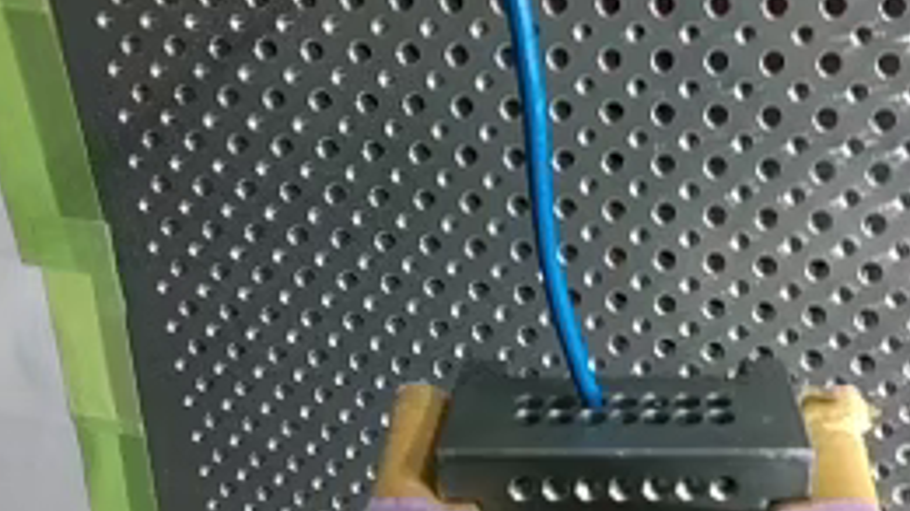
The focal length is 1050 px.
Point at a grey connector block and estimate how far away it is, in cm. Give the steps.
Position in the image: (663, 467)
Endpoints: (438, 456), (809, 452)
Apparent size = √((809 − 438)² + (456 − 452)²) = 371 px
Physical size ≈ 4.0 cm
Depth = focal length × physical size ÷ apparent size = 1050 × 4.0 ÷ 371 = 11.3 cm
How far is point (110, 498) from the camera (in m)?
0.544
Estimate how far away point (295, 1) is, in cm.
40.8
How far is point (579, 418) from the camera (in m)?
0.119
